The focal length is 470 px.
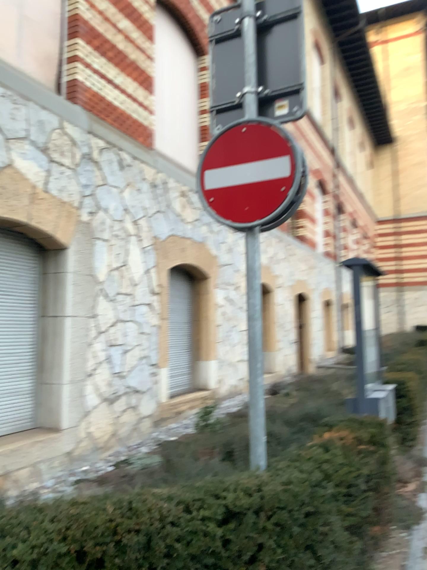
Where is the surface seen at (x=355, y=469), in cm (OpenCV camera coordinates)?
(80, 106, 261)

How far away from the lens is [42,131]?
460 centimetres

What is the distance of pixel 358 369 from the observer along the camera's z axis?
13.1ft

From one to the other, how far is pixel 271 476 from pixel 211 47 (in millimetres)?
2362

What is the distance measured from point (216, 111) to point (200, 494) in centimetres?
200

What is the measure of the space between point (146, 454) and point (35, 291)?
6.41ft

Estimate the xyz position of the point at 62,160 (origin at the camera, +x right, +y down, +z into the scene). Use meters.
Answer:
(-1.52, -1.20, 4.77)

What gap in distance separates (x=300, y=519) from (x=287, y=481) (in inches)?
6.4

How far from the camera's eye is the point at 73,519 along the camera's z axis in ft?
5.30

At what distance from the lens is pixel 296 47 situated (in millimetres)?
2477

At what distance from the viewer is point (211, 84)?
2756 mm

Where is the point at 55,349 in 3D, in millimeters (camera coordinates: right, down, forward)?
(-1567, 706, 4695)

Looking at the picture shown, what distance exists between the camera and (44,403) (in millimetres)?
4684

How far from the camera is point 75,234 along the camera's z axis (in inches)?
189

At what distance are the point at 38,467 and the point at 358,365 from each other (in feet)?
9.74

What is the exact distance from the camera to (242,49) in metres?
2.55

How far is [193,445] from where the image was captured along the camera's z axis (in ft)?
14.3

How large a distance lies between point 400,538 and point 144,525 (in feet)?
7.89
